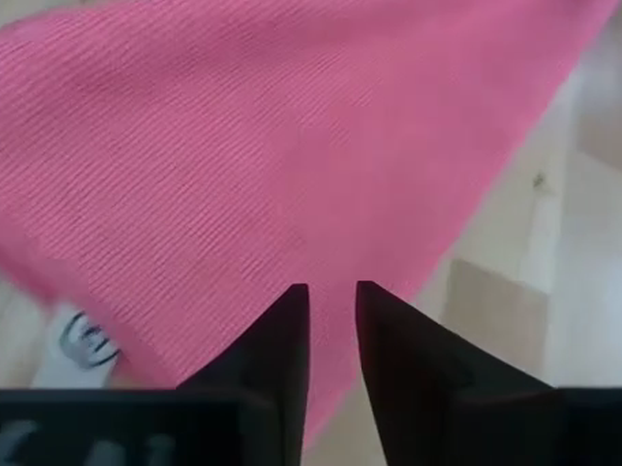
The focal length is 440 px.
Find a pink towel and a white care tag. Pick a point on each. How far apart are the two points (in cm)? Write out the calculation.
Pink towel: at (195, 145), depth ≈ 14.6 cm
White care tag: at (81, 356), depth ≈ 13.1 cm
Offset in the image plane ≈ 7.3 cm
Depth offset = 14.6 − 13.1 = 1.5 cm
Total distance = √(offset in the image plane² + depth offset²) = √(7.3² + 1.5²) = 7.5 cm
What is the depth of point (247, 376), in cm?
6.1
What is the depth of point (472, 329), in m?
0.169
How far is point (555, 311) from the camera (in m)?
0.181
